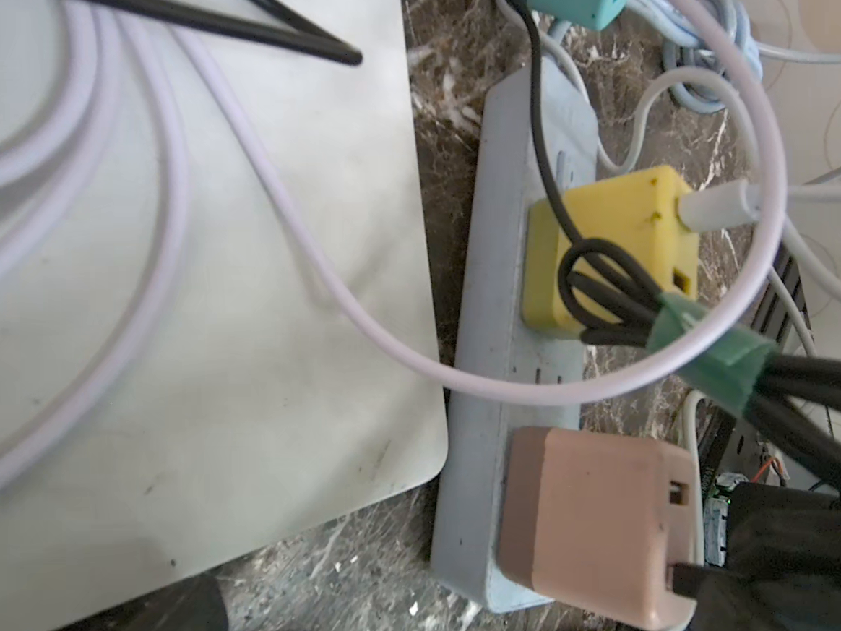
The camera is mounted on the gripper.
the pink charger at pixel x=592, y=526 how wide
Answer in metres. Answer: About 0.053 m
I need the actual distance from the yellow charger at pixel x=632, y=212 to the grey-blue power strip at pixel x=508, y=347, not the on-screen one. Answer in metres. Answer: About 0.052 m
